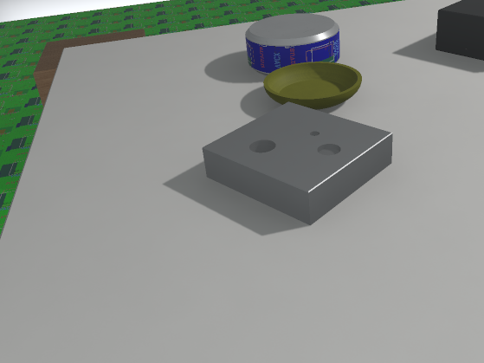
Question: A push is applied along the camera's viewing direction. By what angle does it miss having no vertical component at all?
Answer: 32°

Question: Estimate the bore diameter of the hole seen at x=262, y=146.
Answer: 16mm

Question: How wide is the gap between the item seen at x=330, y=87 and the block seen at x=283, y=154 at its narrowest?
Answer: 17mm

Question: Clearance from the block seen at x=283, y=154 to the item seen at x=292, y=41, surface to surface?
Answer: 94mm

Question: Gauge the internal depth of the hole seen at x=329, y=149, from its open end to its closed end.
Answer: 3mm

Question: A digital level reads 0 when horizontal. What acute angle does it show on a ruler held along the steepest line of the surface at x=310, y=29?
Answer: 0°

